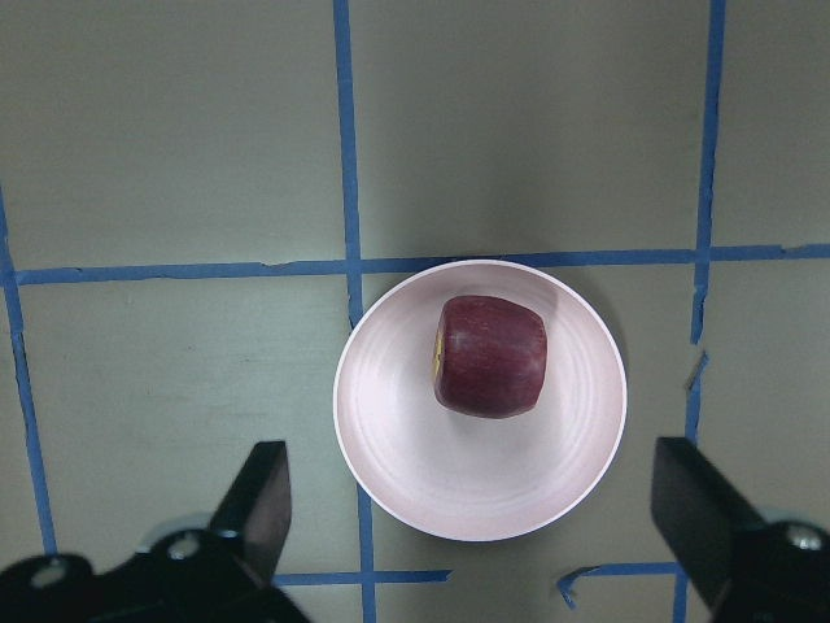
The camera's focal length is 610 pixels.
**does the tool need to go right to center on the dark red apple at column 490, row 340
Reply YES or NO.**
YES

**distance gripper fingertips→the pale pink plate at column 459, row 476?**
29.2 cm in a straight line.

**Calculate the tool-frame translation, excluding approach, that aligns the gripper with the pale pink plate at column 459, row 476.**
You'd move 0.7 cm to the right and 13.8 cm down.

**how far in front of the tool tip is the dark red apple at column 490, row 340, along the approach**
The dark red apple at column 490, row 340: 19.1 cm.

